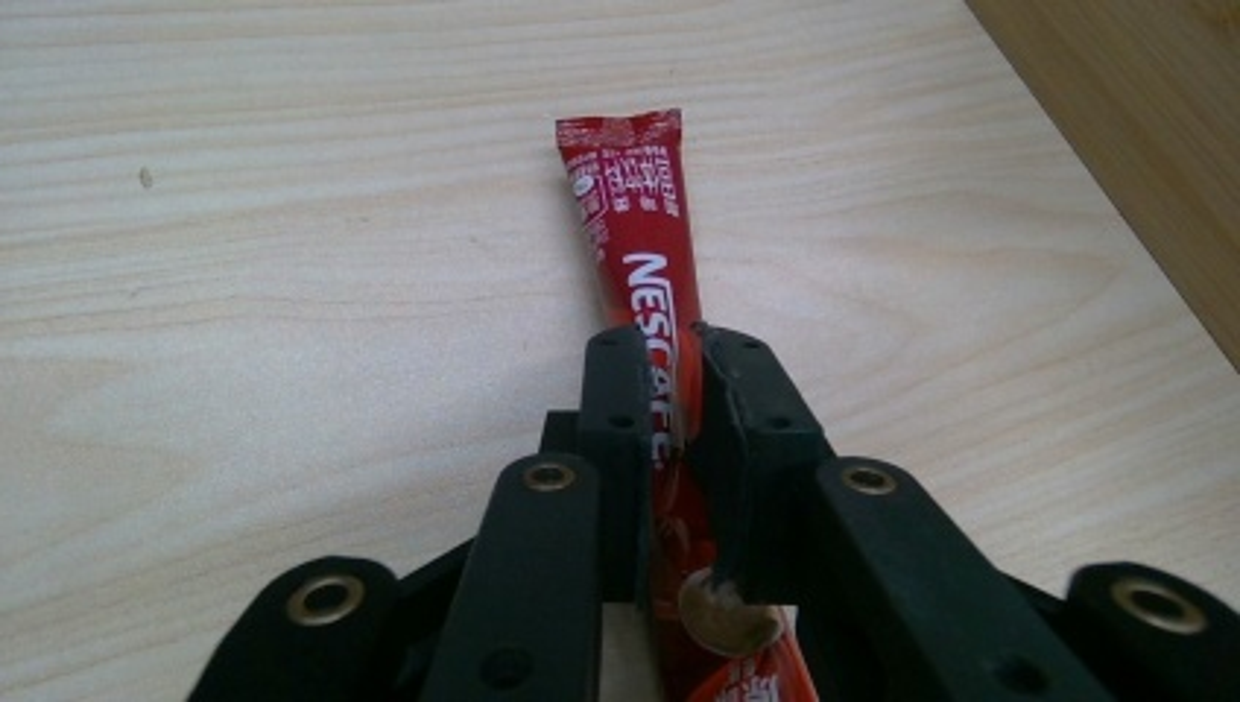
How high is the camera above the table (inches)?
4.4

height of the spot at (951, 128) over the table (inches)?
0.0

